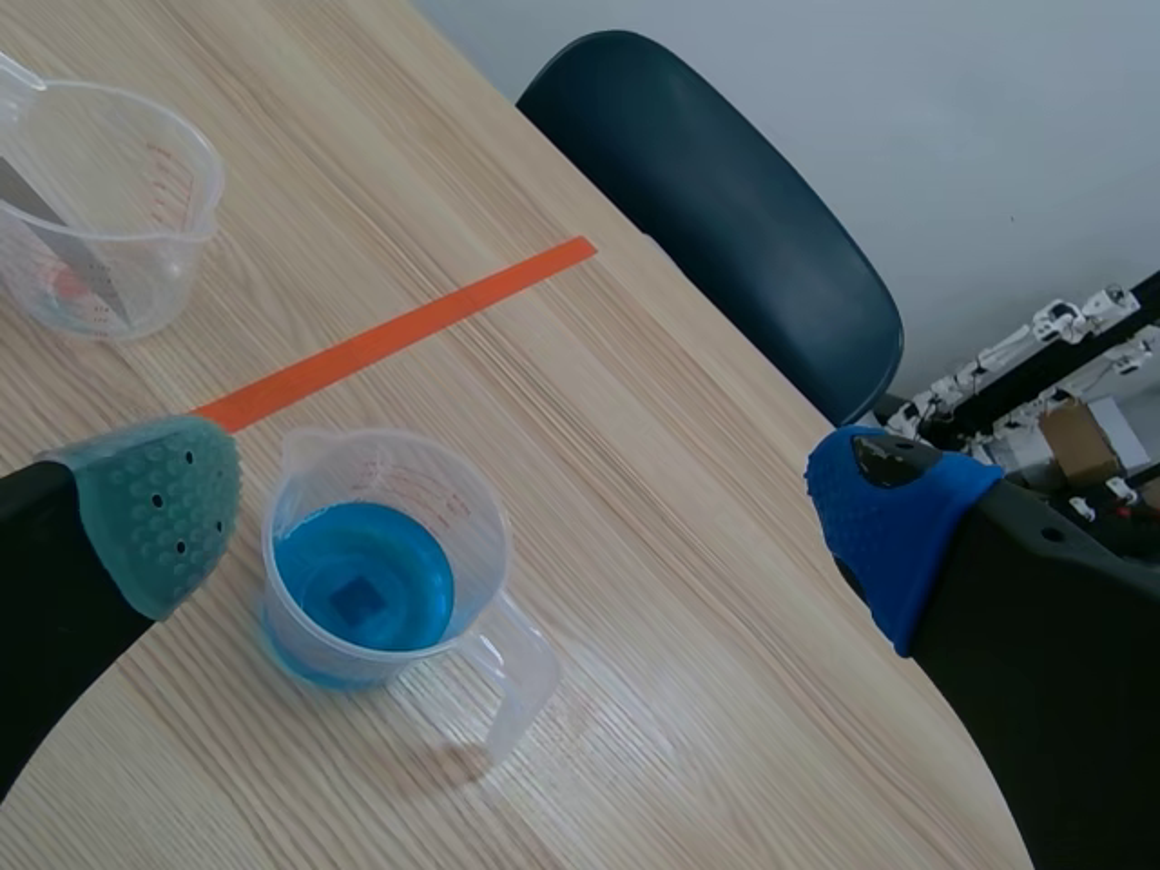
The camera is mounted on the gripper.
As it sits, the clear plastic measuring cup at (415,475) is 84 millimeters tall.
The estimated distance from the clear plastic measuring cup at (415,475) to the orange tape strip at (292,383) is 119 millimeters.
